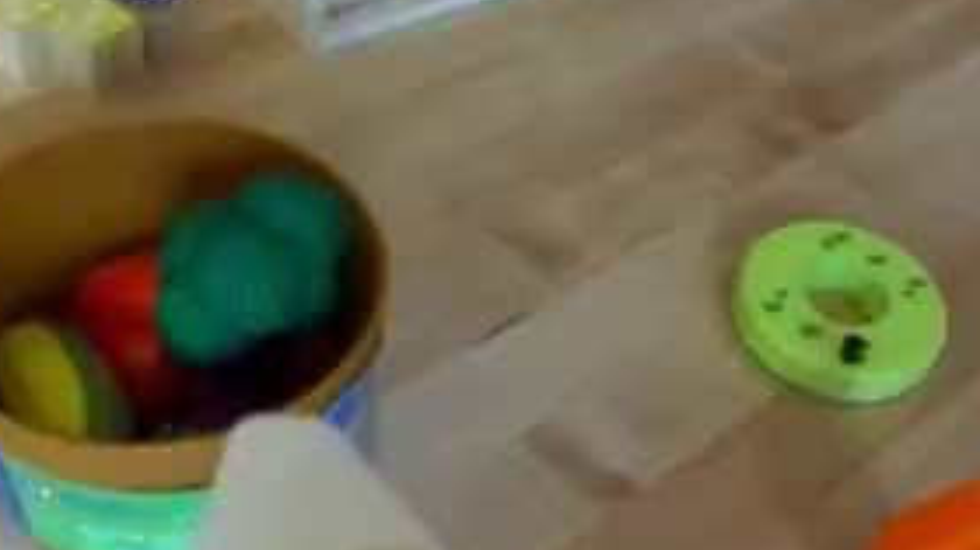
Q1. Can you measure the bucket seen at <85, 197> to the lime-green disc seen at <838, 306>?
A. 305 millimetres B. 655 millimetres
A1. A

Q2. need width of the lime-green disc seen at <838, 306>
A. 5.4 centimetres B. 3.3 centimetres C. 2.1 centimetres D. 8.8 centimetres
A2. D

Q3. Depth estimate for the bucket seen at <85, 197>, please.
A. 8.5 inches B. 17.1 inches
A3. B

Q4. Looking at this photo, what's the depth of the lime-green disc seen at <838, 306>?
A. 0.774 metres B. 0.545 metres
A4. B

